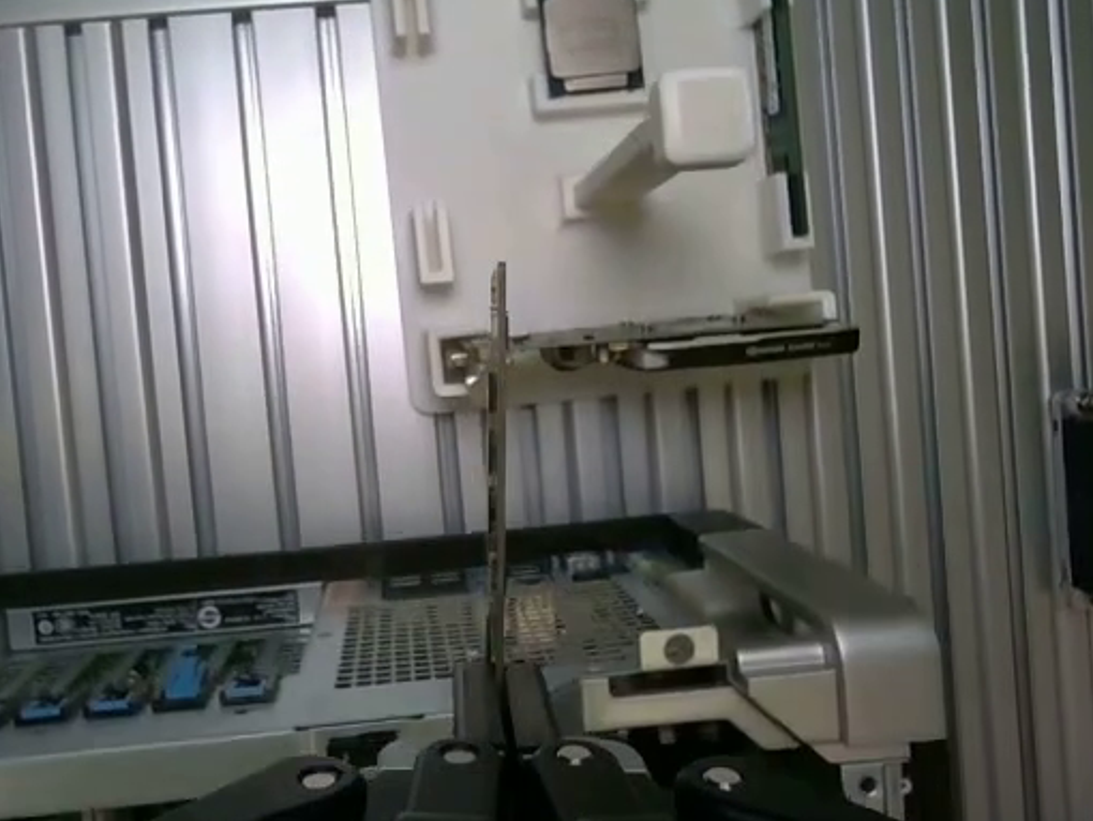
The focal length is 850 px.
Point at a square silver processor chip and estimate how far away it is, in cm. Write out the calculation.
Location: (592, 35)
Endpoints: (544, 40), (638, 31)
Span in pixels = sqrt((638 - 544)**2 + (40 - 31)**2) = 94 px
Physical span ~ 4.3 cm
Distance = focal length * physical span / span in pixels = 850 * 4.3 / 94 = 38.9 cm
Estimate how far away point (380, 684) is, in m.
0.260
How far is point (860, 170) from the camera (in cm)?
41.3
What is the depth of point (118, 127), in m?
0.395
